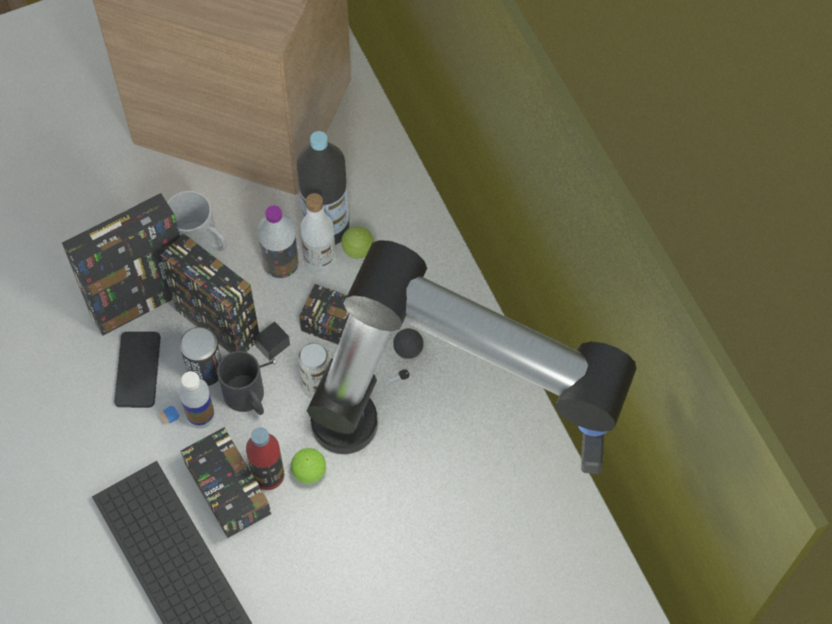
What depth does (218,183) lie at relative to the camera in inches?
121.32

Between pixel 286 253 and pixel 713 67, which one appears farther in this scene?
pixel 713 67

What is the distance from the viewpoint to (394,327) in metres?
2.291

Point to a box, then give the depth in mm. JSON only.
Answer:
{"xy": [124, 263], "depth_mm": 2766}

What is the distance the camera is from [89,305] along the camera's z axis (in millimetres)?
2830

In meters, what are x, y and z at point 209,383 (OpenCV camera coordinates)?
(-0.378, 0.130, 2.868)

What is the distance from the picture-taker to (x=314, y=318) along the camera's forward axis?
2.875m

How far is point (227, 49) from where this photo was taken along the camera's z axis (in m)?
2.704

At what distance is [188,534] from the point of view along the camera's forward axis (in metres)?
2.737

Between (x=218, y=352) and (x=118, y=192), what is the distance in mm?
454

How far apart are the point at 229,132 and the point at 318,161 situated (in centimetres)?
25.2

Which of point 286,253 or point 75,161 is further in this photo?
point 75,161

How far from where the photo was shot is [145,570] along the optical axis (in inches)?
106.55

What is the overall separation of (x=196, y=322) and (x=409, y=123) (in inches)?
31.63

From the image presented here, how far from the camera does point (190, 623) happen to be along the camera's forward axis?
2665 millimetres

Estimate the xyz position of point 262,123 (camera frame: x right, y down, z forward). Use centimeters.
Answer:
(-28.3, -34.7, 287.6)

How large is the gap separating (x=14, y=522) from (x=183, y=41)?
89.5cm
